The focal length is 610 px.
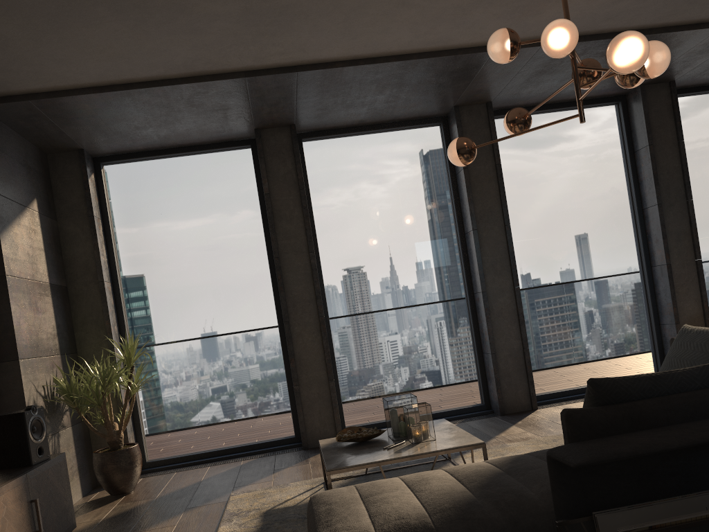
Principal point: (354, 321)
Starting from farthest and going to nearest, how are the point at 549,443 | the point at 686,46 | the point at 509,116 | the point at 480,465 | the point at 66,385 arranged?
1. the point at 686,46
2. the point at 66,385
3. the point at 549,443
4. the point at 509,116
5. the point at 480,465

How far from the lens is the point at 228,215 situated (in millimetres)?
5913

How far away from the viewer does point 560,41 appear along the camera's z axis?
315cm

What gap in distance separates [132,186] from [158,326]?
4.44 feet

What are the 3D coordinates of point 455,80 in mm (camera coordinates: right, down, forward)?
(863, -2053, 5203)

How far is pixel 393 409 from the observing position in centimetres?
392

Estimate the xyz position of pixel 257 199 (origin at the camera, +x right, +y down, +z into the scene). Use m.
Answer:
(-0.95, -1.19, 5.95)

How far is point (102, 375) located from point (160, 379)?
1.04 m

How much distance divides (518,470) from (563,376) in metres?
3.91

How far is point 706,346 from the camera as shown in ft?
11.5

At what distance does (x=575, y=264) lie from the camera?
247 inches

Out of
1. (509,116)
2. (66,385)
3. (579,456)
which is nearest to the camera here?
(579,456)

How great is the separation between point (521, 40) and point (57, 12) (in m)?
3.25

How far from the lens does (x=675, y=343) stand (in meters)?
3.79

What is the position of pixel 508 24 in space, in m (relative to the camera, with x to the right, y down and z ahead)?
(1.11, -2.14, 4.39)

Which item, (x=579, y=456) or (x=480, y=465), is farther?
(x=480, y=465)

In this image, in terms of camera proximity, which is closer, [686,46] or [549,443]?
[549,443]

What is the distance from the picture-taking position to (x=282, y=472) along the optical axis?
4899 millimetres

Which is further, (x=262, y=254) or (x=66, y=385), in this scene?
(x=262, y=254)

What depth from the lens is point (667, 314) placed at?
6177 mm

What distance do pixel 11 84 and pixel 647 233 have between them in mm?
5812

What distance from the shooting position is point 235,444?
590 cm

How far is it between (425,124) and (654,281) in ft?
9.38
